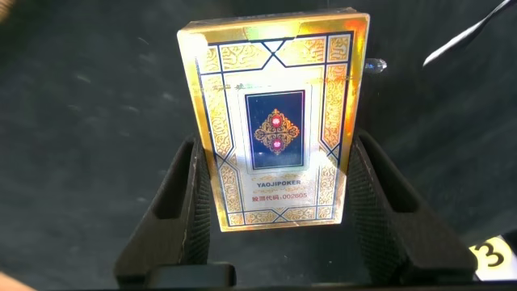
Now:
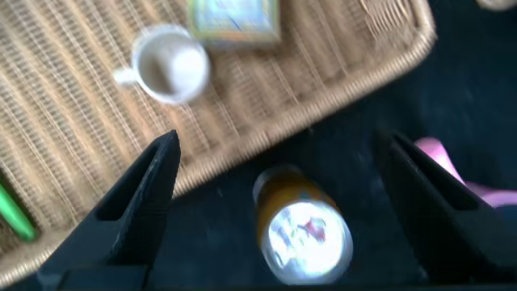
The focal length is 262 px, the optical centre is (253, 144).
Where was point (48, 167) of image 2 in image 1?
out of view
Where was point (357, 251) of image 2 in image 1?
out of view
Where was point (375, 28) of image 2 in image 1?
out of view
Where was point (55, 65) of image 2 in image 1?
out of view
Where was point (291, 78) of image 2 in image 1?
out of view
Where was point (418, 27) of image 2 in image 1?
out of view
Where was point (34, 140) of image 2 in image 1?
out of view
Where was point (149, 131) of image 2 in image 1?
out of view
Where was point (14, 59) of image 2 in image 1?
out of view
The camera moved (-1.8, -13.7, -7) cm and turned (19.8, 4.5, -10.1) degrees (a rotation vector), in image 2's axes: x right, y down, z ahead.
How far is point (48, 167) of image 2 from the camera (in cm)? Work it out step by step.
Match in image 1: out of view, so can't triangulate
Depth ~ 24.4 cm
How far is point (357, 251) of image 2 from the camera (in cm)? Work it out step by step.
Match in image 1: out of view, so can't triangulate
Depth ~ 26.8 cm
